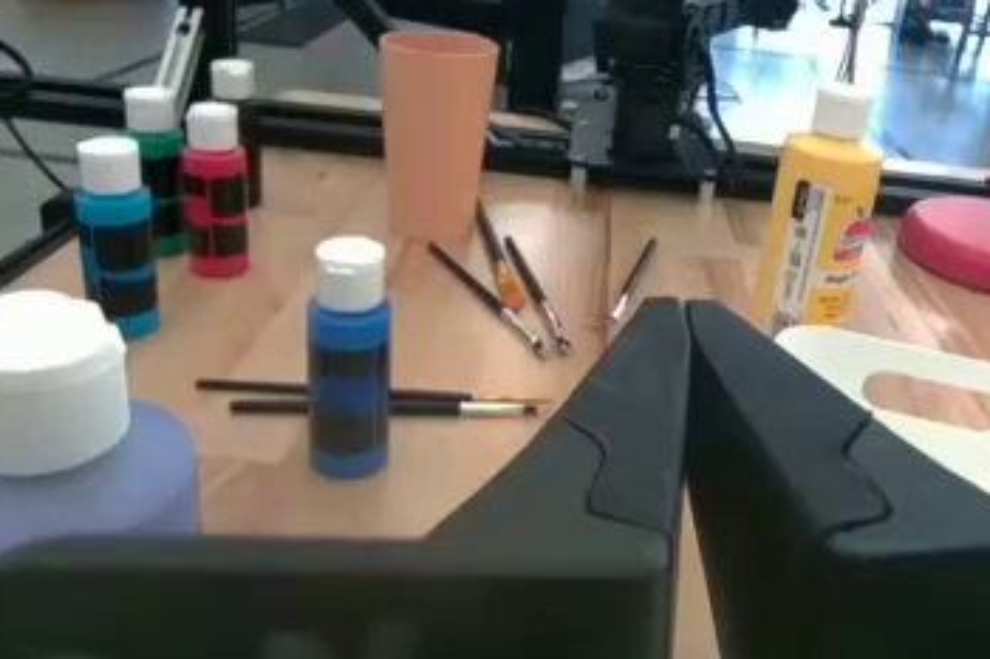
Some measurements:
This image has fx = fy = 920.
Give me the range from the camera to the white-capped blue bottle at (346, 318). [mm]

~357 millimeters

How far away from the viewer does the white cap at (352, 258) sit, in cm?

~35.3 centimeters

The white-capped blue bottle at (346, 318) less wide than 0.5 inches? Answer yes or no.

no

